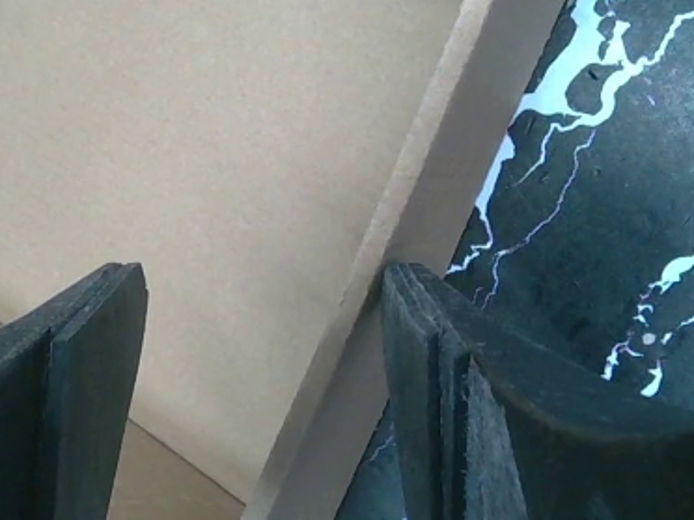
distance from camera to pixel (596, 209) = 18.6 centimetres
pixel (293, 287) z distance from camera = 21.8 centimetres
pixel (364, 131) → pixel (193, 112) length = 5.9 centimetres
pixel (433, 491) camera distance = 10.7 centimetres
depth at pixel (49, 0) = 24.7 centimetres
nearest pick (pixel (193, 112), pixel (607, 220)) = pixel (607, 220)
